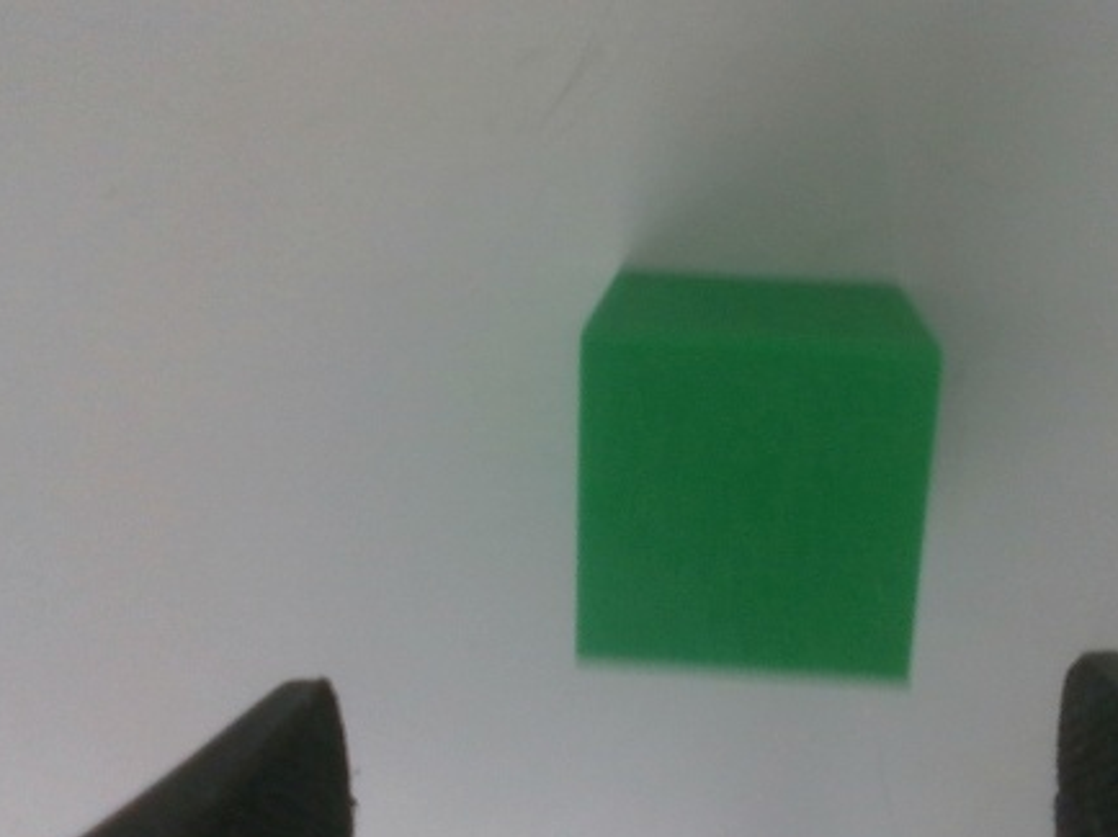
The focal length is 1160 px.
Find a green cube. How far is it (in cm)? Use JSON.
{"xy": [758, 377], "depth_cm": 15.1}
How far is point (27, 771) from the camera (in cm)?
23.7
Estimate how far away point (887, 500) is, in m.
0.155
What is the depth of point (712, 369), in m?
0.151
